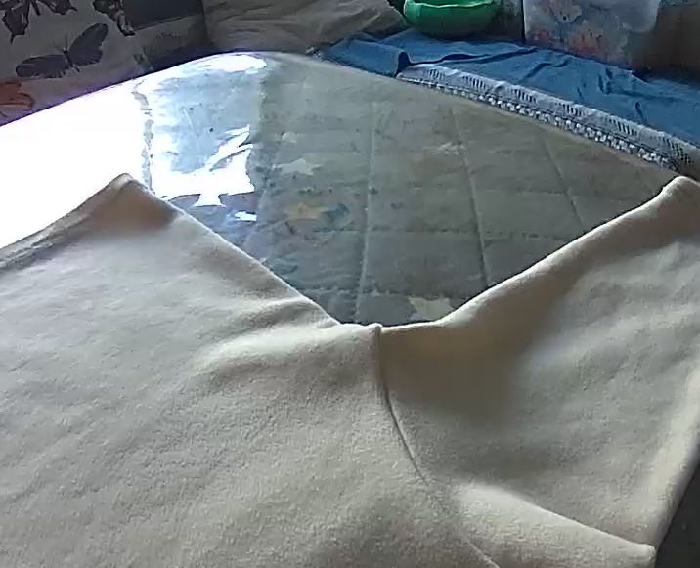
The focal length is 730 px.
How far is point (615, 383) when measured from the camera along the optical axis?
22.8 centimetres

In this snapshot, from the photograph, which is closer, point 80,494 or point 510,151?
point 80,494

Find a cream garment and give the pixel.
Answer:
(79,455)

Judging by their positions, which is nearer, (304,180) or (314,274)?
(314,274)

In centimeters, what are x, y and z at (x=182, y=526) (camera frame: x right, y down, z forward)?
(-4.6, 6.4, 18.4)

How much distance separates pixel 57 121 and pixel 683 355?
18.54 inches

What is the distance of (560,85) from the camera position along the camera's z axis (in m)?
1.632

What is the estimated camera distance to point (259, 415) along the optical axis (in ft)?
0.720

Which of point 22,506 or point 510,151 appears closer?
point 22,506

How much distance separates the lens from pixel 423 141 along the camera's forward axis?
43.5 centimetres

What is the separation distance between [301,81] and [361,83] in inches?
1.84

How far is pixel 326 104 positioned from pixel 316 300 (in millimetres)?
264

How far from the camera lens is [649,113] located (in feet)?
4.920

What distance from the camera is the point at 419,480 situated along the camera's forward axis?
0.191m

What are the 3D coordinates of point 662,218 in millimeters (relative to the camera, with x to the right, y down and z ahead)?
(145, -35, 318)

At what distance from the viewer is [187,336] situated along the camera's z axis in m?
0.257

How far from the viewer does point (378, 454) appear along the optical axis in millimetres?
202

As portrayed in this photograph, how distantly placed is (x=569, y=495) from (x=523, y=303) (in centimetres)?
8.8
